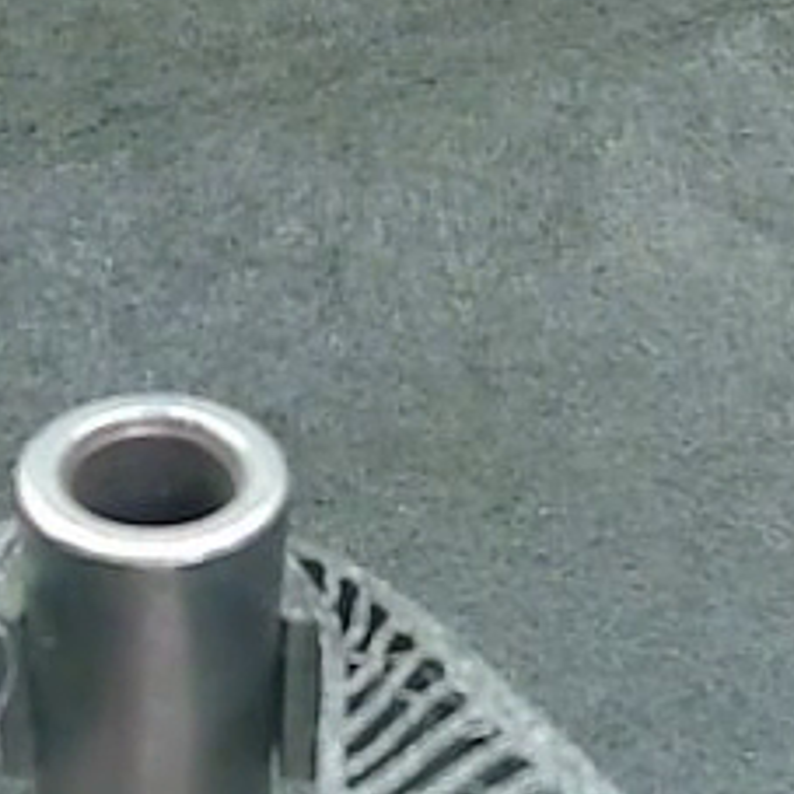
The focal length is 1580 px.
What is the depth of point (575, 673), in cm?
17.7
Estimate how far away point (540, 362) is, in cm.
19.4
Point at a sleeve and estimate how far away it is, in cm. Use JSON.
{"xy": [141, 697], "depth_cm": 11.3}
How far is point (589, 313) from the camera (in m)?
0.20
